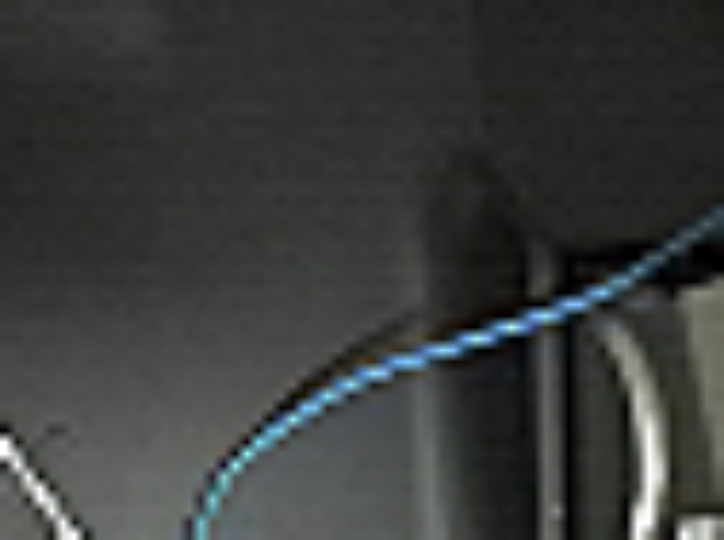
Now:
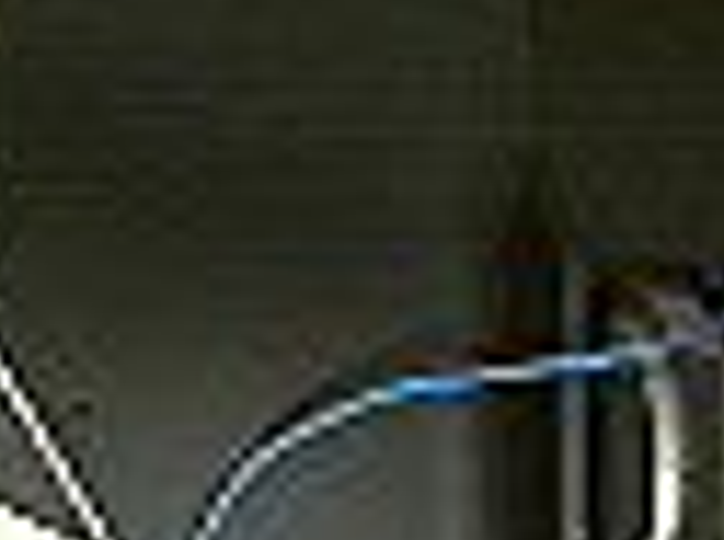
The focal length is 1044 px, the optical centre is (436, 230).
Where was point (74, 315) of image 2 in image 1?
[41, 334]
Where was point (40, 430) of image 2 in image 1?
[17, 460]
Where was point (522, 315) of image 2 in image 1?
[488, 304]
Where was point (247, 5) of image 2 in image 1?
[193, 6]
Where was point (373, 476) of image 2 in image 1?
[353, 470]
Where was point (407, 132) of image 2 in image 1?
[363, 128]
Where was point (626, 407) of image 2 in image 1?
[599, 383]
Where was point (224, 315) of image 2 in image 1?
[194, 323]
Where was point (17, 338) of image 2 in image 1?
out of view
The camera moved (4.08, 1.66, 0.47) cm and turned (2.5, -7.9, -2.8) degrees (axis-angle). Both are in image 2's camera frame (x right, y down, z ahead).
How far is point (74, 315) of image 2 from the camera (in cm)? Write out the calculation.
Match in image 1: (41, 334)
Lens distortion: small
With the camera's turn undone = (41, 334) rotated by (-2.5, 7.9, 2.8) degrees = (191, 360)
Shift in x = 191 - 74 = 117 px
Pixels from centre = 191 - 436 = -245 px
Depth = (focal length · move right - pixels from centre · move ahead) / shift = (1044 · 4.08 - (-245) · 0.47) / 117 = (4259.52 - (-115.15)) / 117 = 4374.67 / 117 = 37.4 cm
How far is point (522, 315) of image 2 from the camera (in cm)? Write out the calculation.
Match in image 1: (488, 304)
Lens distortion: small
With the camera's turn undone = (488, 304) rotated by (-2.5, 7.9, 2.8) degrees = (630, 358)
Shift in x = 630 - 522 = 108 px
Pixels from centre = 630 - 436 = 194 px
Depth = (focal length · move right - pixels from centre · move ahead) / shift = (1044 · 4.08 - 194 · 0.47) / 108 = (4259.52 - 91.18) / 108 = 4168.34 / 108 = 38.6 cm
